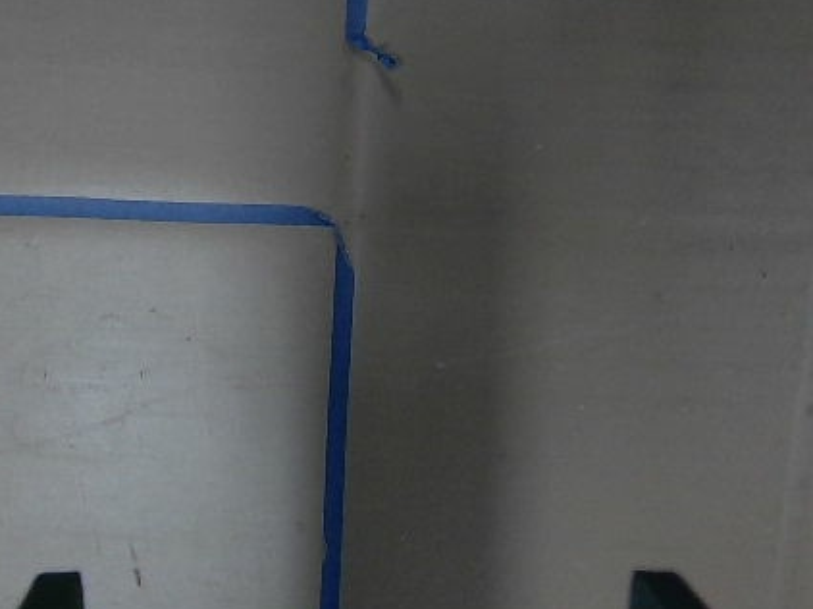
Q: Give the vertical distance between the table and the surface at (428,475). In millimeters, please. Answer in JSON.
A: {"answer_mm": 0}
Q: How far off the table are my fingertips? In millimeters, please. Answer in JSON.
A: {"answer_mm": 297}
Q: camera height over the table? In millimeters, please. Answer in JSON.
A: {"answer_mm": 447}
